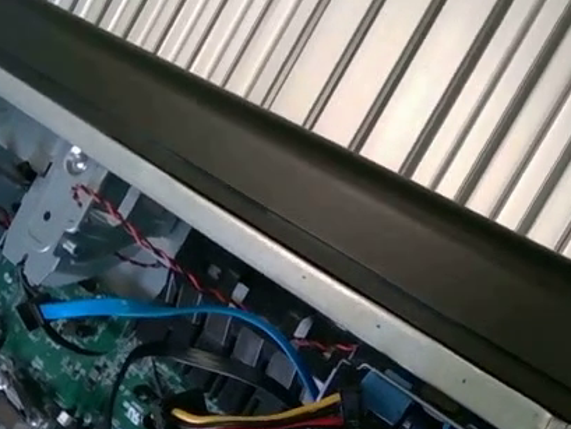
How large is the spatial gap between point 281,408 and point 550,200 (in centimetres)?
18.9

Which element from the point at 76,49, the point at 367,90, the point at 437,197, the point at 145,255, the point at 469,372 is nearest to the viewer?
the point at 469,372

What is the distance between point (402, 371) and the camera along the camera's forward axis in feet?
0.558

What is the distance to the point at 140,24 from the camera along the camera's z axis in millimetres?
481

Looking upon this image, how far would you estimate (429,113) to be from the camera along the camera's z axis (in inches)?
13.66

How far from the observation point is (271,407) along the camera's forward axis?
242 millimetres

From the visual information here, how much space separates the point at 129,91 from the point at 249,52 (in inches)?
8.42

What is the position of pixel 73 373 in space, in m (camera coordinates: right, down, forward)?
(-0.153, 0.115, 0.394)

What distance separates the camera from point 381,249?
0.160 meters

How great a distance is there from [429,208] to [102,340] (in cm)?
30.1

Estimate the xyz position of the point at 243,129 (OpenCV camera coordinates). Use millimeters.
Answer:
(-14, -29, 194)

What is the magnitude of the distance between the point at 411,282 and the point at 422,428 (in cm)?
5.7

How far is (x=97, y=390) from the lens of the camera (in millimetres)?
382

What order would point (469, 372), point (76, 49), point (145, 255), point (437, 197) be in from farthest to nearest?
point (145, 255), point (76, 49), point (437, 197), point (469, 372)

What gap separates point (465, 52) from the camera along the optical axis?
0.346 m

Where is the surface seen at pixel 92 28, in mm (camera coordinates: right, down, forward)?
(-84, -81, 250)

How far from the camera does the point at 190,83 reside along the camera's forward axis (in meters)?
0.214

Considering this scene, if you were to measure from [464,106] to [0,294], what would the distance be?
0.379m

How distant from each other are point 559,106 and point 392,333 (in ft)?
0.738

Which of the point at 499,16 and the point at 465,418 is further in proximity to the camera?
the point at 499,16

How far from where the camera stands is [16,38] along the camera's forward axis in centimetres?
26.2

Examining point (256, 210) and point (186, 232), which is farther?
point (186, 232)

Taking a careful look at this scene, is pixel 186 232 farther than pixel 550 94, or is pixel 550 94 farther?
pixel 550 94
